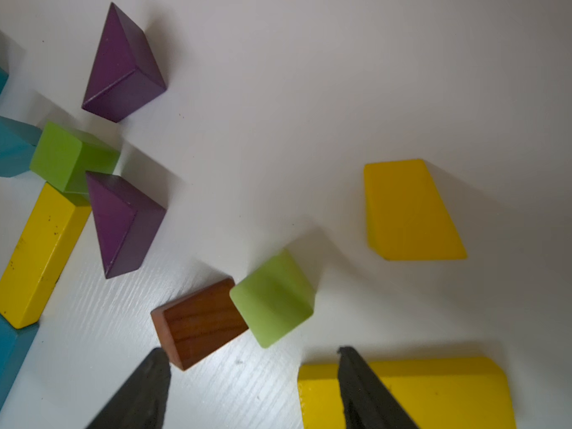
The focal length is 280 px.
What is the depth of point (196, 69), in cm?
17.2
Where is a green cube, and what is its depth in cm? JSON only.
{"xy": [274, 296], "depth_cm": 13.0}
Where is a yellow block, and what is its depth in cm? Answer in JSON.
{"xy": [59, 214], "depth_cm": 18.0}
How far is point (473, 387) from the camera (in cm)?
12.3
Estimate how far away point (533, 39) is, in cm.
13.3
